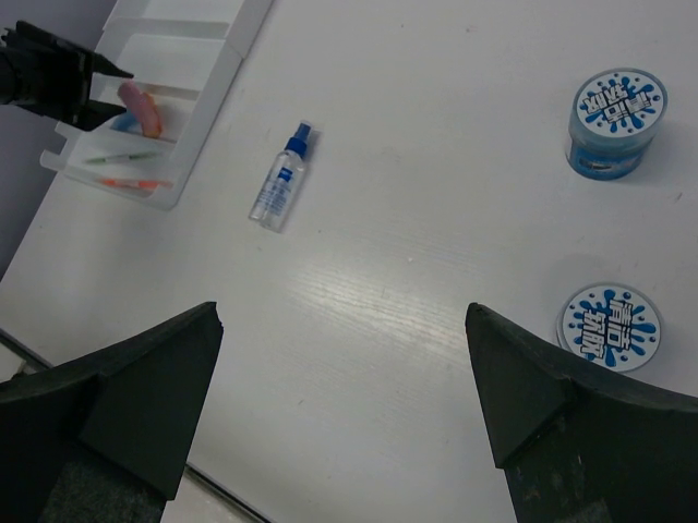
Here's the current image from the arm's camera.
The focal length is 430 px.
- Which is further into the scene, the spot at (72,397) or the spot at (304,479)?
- The spot at (304,479).
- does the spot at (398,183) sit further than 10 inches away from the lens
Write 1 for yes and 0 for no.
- 1
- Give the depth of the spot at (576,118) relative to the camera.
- 13.2 inches.
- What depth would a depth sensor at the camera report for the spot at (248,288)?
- 18.9 inches.
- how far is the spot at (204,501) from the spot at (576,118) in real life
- 19.0 inches.
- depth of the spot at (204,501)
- 16.4 inches.
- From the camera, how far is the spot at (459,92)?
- 17.9 inches.
